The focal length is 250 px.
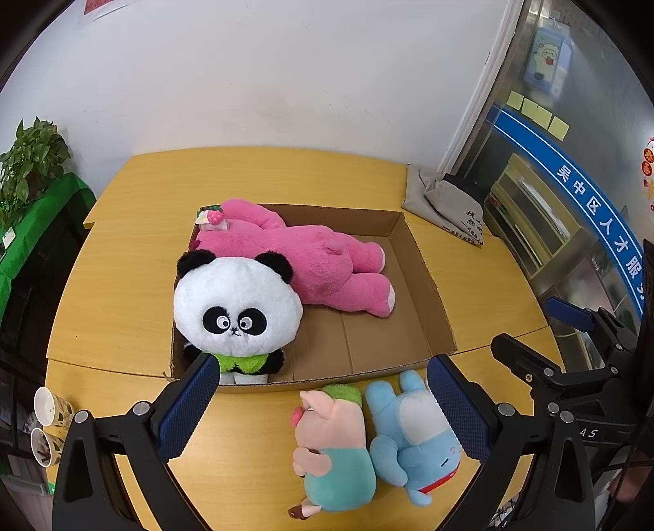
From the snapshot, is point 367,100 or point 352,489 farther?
point 367,100

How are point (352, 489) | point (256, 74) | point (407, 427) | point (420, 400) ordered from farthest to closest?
point (256, 74), point (420, 400), point (407, 427), point (352, 489)

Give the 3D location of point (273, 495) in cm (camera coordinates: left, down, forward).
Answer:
(7.4, 31.4, 26.4)

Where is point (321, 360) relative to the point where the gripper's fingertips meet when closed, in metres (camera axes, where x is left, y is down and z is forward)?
(0.004, 0.096, 0.273)

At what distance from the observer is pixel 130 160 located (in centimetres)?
65.6

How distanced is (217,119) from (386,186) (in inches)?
25.12

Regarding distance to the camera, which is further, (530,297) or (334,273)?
(530,297)

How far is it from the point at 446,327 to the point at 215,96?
3.048ft

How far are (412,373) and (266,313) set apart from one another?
10.26 inches

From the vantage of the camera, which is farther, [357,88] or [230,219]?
[357,88]

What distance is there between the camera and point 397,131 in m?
0.824

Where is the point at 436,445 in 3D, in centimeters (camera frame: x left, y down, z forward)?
(-15.8, 22.9, 27.1)

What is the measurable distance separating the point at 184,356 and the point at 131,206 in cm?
50.9

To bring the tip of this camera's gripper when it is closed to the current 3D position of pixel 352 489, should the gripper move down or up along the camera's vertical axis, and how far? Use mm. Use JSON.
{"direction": "down", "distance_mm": 213}

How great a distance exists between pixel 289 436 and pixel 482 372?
0.422 m

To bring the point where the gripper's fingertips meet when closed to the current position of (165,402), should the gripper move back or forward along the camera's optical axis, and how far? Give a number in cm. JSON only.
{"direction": "back", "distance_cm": 6.1}

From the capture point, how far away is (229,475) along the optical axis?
269 millimetres

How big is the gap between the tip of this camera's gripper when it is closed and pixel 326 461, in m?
0.211

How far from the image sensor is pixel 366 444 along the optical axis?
331 mm

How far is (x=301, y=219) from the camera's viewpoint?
20.48 inches

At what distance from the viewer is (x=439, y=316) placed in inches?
16.93

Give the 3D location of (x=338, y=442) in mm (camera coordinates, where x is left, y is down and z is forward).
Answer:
(-18, 198, 264)

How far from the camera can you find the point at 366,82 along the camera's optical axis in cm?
65.0

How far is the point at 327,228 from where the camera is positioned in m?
0.430

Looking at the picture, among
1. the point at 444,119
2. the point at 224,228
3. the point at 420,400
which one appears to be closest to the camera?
the point at 420,400

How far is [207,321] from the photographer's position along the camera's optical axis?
26.4 centimetres

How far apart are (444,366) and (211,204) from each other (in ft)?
2.092
